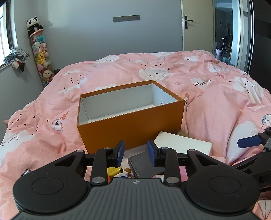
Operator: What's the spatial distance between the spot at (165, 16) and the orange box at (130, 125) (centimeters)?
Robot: 223.3
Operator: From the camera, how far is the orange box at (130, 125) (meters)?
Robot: 0.324
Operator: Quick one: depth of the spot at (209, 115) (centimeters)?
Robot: 34.7
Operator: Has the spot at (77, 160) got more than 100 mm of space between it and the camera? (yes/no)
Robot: no
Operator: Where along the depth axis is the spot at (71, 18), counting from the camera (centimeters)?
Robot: 140.7
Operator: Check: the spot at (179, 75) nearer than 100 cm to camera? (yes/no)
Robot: yes
